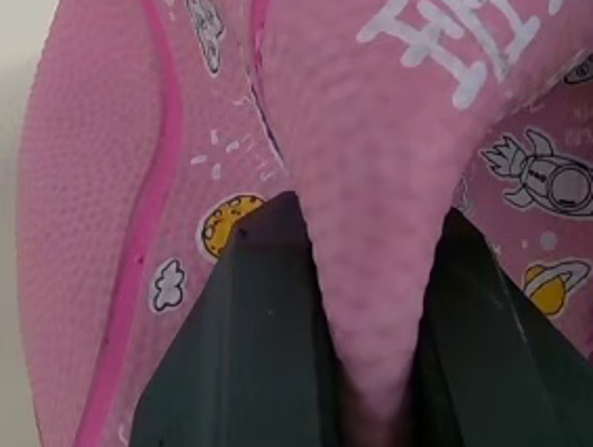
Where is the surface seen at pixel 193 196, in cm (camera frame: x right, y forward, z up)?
(-1.4, 11.7, 0.4)

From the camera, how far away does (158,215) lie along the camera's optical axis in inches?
4.80

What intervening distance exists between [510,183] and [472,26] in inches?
3.70

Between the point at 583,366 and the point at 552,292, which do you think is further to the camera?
the point at 552,292

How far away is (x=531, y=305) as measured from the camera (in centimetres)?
6.9

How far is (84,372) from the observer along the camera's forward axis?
128mm

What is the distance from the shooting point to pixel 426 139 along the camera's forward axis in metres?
0.07

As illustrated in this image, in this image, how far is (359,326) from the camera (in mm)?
65

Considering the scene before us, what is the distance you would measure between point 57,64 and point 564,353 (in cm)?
10.7

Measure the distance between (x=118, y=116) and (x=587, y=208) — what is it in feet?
0.29

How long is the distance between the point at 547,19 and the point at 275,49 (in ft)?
0.08

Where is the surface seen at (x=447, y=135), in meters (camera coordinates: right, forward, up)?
(0.012, 0.066, 0.007)

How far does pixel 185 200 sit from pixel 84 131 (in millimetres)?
30

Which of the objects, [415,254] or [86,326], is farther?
[86,326]

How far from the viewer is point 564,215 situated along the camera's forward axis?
0.16m

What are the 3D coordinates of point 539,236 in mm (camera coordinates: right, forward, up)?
(46, 159, -2)

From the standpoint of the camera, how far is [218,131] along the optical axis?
0.12 m

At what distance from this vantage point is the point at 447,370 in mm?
62

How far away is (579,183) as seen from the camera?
158mm

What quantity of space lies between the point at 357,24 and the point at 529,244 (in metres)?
0.10
